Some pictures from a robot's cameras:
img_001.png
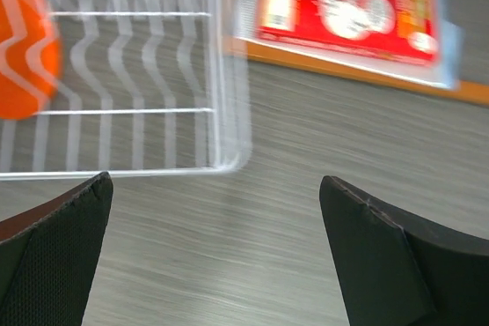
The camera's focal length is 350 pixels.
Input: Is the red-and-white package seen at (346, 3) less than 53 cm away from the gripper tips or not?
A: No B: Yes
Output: B
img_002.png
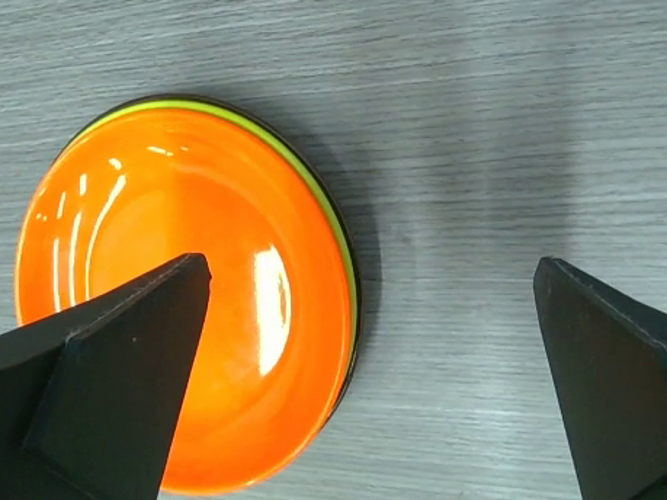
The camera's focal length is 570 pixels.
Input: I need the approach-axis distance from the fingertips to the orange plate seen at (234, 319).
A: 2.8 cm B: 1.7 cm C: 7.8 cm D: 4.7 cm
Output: A
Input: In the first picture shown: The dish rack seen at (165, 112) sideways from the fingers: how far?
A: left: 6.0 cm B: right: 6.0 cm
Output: A
